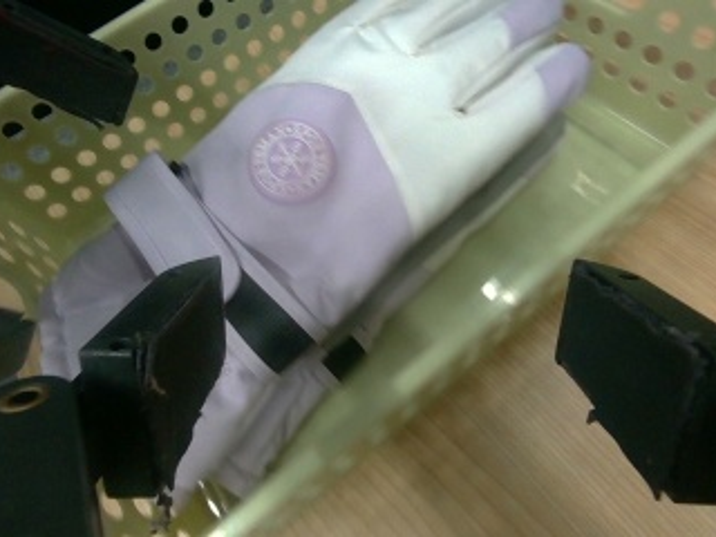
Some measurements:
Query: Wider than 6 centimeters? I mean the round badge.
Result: no
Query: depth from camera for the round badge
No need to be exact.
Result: 17 centimeters
